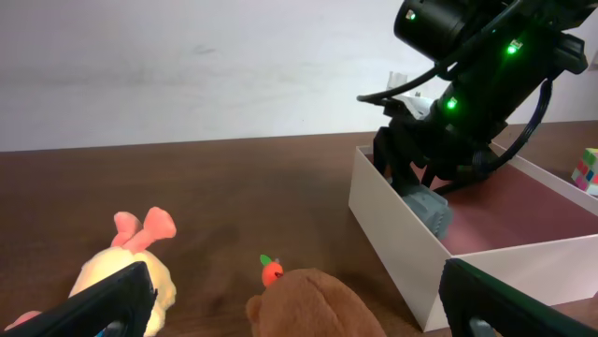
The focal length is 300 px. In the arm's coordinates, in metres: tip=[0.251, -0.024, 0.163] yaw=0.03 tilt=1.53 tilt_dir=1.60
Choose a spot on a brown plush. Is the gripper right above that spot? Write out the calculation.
Brown plush: at (308, 305)
Spot straight below the gripper: below the picture
Gap right in the picture ≈ 0.009 m
Gap up in the picture ≈ 0.057 m
Picture right, in the arm's axes = (cos(yaw), sin(yaw)) = (cos(0.03), sin(0.03)) = (1.000, 0.030)
Picture up, in the arm's axes = (-sin(yaw), cos(yaw)) = (-0.030, 1.000)
Move = gap right × picture right + gap up × picture up = 0.009 × (1.000, 0.030) + 0.057 × (-0.030, 1.000) = (0.007, 0.057) m
Target = tip + move = (0.251, -0.024) + (0.007, 0.057) = (0.258, 0.033) m
Length of the move = √(0.007² + 0.057²) = 0.057 m
Lined up (within 0.02 m)? 0.057 ≥ 0.02, so no
